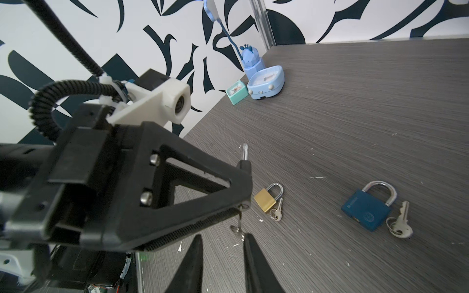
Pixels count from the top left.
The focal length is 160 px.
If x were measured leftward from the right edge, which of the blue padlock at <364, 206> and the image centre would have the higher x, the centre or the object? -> the centre
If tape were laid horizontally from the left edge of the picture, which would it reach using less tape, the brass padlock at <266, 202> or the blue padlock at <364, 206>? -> the brass padlock
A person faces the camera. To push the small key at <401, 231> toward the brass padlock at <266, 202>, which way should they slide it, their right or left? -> right
